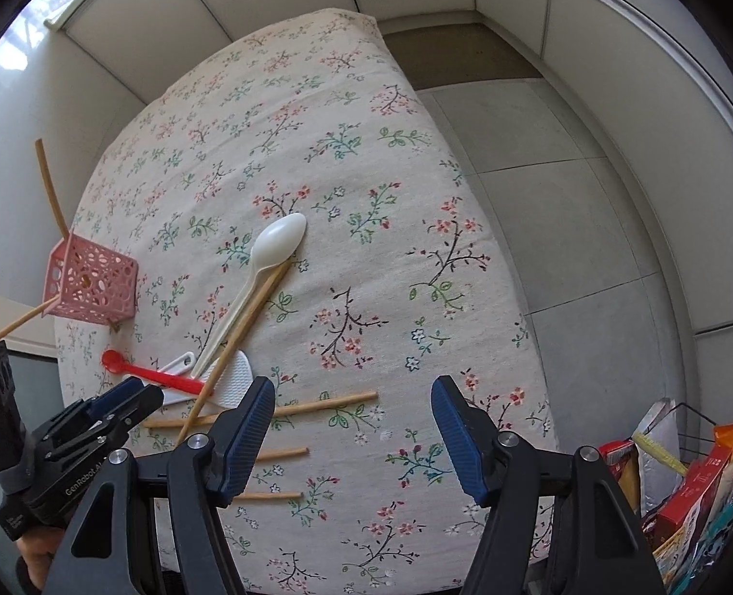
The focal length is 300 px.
Question: What's the range from the camera to point (411, 359)? Round it. Use a full sentence.
Answer: From the viewpoint of this photo, point (411, 359) is 0.19 m away.

Question: How much is the distance from the tiled floor at (580, 197) to the table at (363, 183)? Round it. Use a full sentence.
Answer: A string stretched from the tiled floor at (580, 197) to the table at (363, 183) would measure 0.55 m.

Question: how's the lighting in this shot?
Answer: it's soft and a little dim, with a bright reflection in the top left corner.

Question: 1 m: is the tiled floor at (580, 197) farther than that from the camera? Reply YES or NO.
Answer: NO

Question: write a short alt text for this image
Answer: black gripper above kitchen utensils on a flowery tablecloth.

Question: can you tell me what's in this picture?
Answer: a robot gripper is held over a table with a floral cloth, where there are wooden sticks, a white spoon, a red utensil and a pink basket.

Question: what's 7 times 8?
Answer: it's 56

